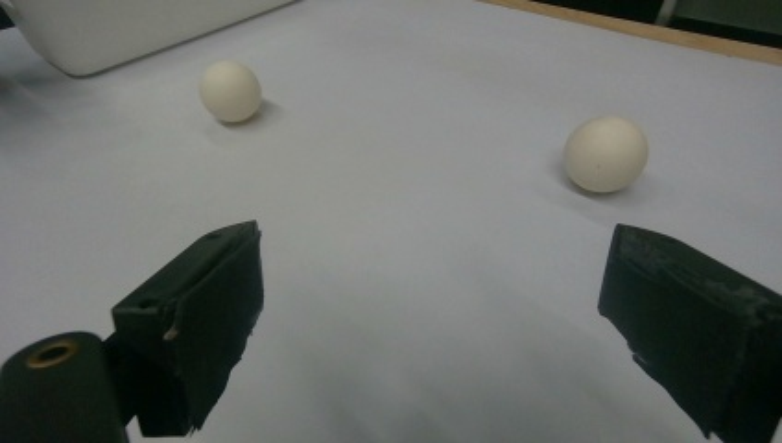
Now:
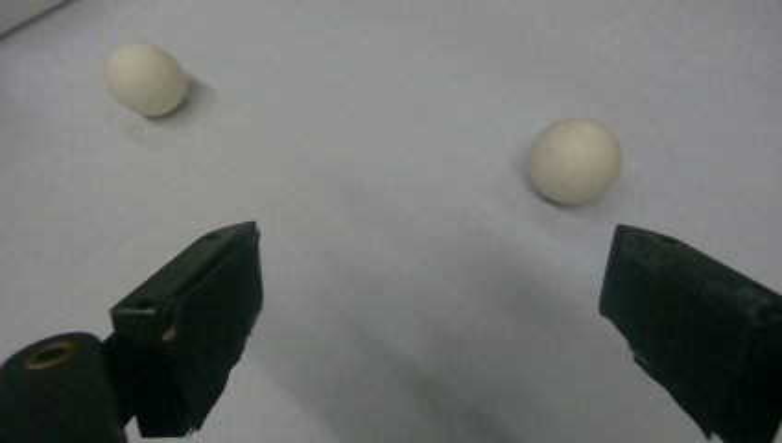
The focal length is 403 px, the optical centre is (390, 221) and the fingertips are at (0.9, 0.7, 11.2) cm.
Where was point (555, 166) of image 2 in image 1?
[588, 152]
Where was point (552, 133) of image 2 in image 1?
[585, 127]
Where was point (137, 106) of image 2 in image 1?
[217, 110]
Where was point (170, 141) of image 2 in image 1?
[241, 142]
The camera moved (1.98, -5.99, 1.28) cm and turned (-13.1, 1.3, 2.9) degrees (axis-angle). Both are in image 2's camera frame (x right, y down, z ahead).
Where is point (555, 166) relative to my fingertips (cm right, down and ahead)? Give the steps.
In image 1: (588, 152)
Lens distortion: small
With the camera's turn undone = (588, 152) rotated by (13.1, -1.3, -2.9) degrees = (584, 42)
Disparity in y = 42 - 166 = -124 px
Pixels from centre = 42 - 221 = -179 px
Depth = (focal length * move down - pixels from centre * move ahead) / disparity = (403 * (-5.99) - (-179) * 1.28) / (-124) = (-2413.97 - (-229.12)) / (-124) = -2184.85 / (-124) = 17.6 cm
Right of the camera = (x - centre x) * depth / focal length = (555 - 390) * 17.6 / 403 = 7.2 cm
Down from the camera = (y - centre y) * depth / focal length = (166 - 221) * 17.6 / 403 = -2.4 cm
Offset = (right, down, depth) - fingertips = (7.2, -2.4, 17.6) - (0.9, 0.7, 11.2) = (6.3, -3.1, 6.4) cm
Between the fingers? no
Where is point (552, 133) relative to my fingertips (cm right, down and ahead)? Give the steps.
In image 1: (585, 127)
Lens distortion: small
With the camera's turn undone = (585, 127) rotated by (13.1, -1.3, -2.9) degrees = (583, 13)
Disparity in y = 13 - 133 = -120 px
Pixels from centre = 13 - 221 = -208 px
Depth = (focal length * move down - pixels from centre * move ahead) / disparity = (403 * (-5.99) - (-208) * 1.28) / (-120) = (-2413.97 - (-266.24)) / (-120) = -2147.73 / (-120) = 17.9 cm
Right of the camera = (x - centre x) * depth / focal length = (552 - 390) * 17.9 / 403 = 7.2 cm
Down from the camera = (y - centre y) * depth / focal length = (133 - 221) * 17.9 / 403 = -3.9 cm
Offset = (right, down, depth) - fingertips = (7.2, -3.9, 17.9) - (0.9, 0.7, 11.2) = (6.3, -4.6, 6.7) cm
Between the fingers? no
